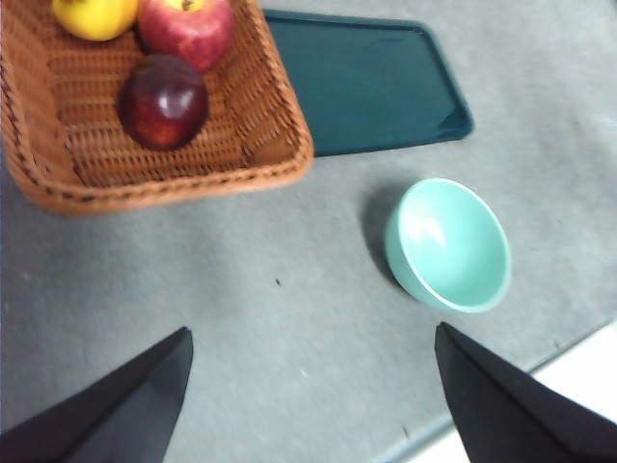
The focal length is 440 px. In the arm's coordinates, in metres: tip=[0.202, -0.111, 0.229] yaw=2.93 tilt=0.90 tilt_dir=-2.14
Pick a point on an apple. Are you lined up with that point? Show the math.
Apple: at (191, 29)
Spot straight below the gripper: (193, 405)
Gap right in the picture ≈ -0.044 m
Gap up in the picture ≈ 0.245 m
Picture right, in the arm's axes = (cos(yaw), sin(yaw)) = (cos(2.93), sin(2.93)) = (-0.978, 0.210)
Picture up, in the arm's axes = (-sin(yaw), cos(yaw)) = (-0.210, -0.978)
Move = gap right × picture right + gap up × picture up = -0.044 × (-0.978, 0.210) + 0.245 × (-0.210, -0.978) = (-0.008, -0.249) m
New position = tip + move = (0.202, -0.111) + (-0.008, -0.249) = (0.194, -0.360) m
Length of the move = √((-0.008)² + (-0.249)²) = 0.249 m
Lined up (within 0.02 m)? 0.249 ≥ 0.02, so no
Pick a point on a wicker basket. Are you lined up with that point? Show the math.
Wicker basket: at (73, 161)
Spot straight below the gripper: (193, 405)
Gap right in the picture ≈ -0.104 m
Gap up in the picture ≈ 0.156 m
Picture right, in the arm's axes = (cos(yaw), sin(yaw)) = (cos(2.93), sin(2.93)) = (-0.978, 0.210)
Picture up, in the arm's axes = (-sin(yaw), cos(yaw)) = (-0.210, -0.978)
Move = gap right × picture right + gap up × picture up = -0.104 × (-0.978, 0.210) + 0.156 × (-0.210, -0.978) = (0.069, -0.174) m
New position = tip + move = (0.202, -0.111) + (0.069, -0.174) = (0.271, -0.285) m
Length of the move = √(0.069² + (-0.174)²) = 0.187 m
Lined up (within 0.02 m)? 0.187 ≥ 0.02, so no
